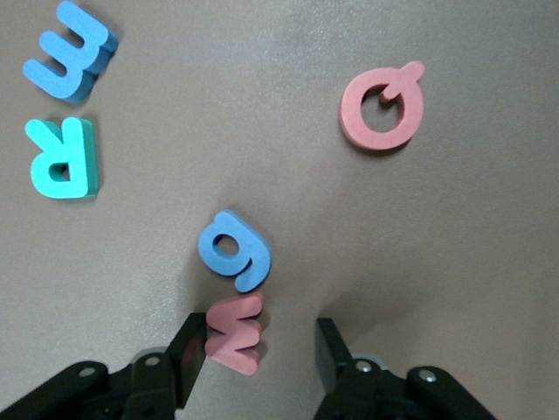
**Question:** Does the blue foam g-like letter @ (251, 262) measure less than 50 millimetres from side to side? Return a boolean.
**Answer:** True

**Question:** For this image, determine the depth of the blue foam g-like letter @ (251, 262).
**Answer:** 148 millimetres.

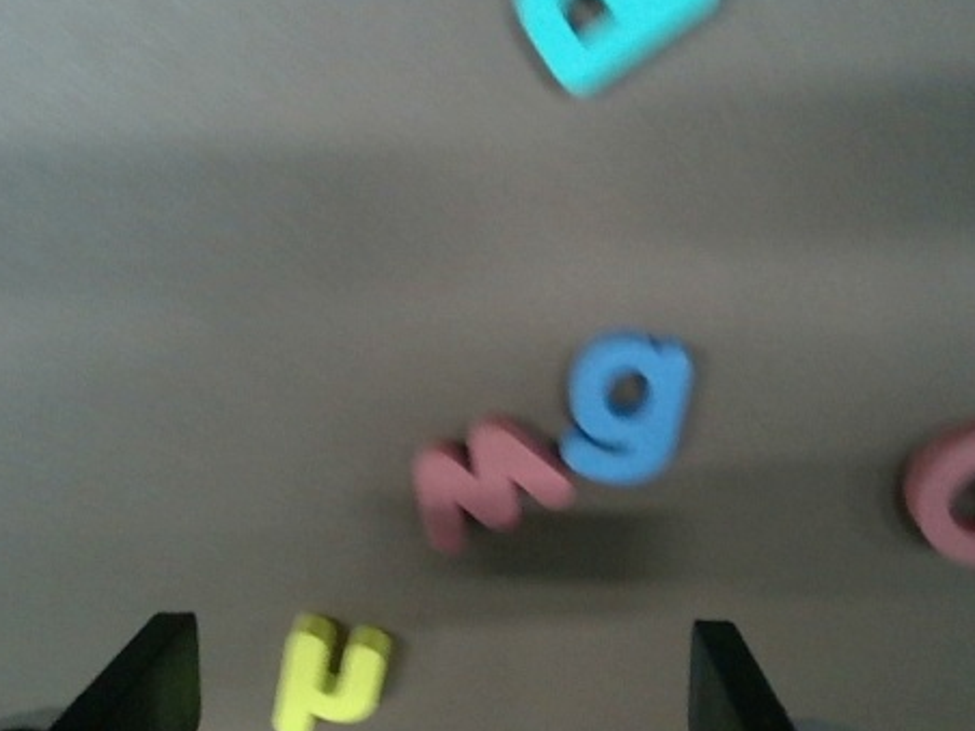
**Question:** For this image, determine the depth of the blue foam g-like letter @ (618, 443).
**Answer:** 186 millimetres.

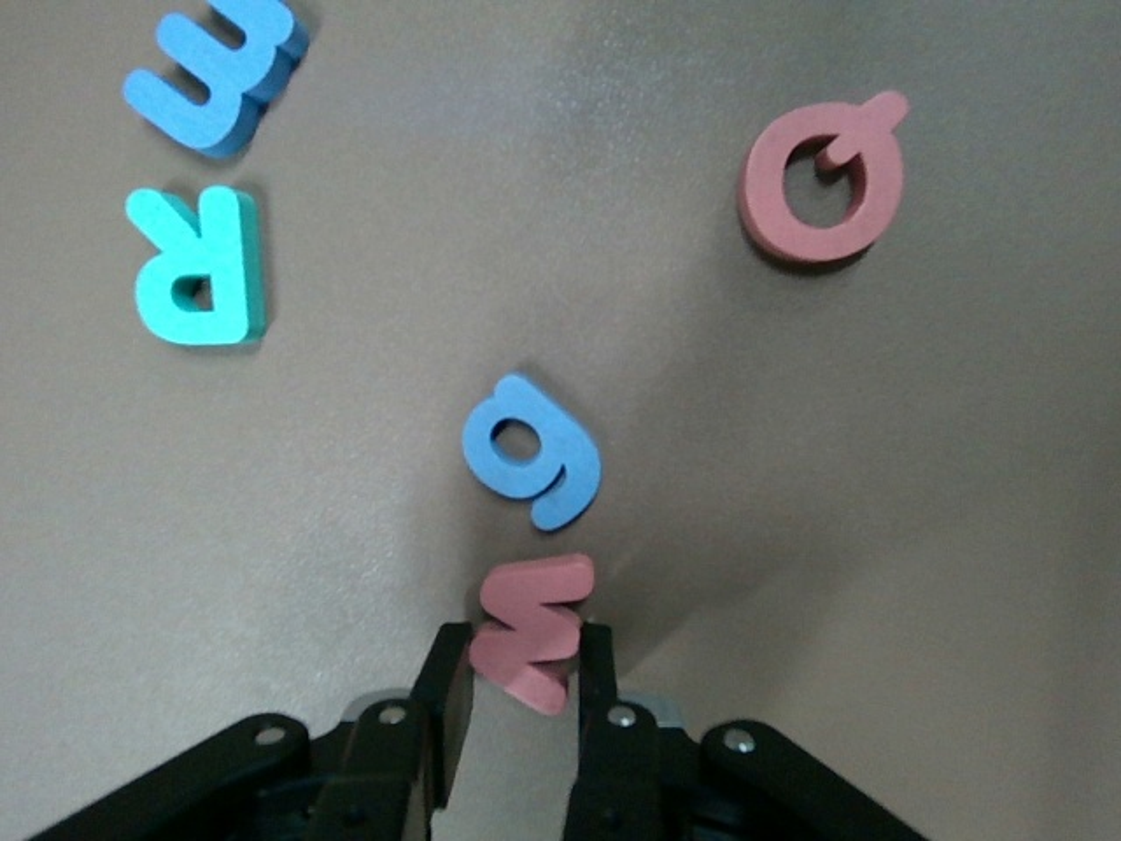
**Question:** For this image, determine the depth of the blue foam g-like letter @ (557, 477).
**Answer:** 154 millimetres.

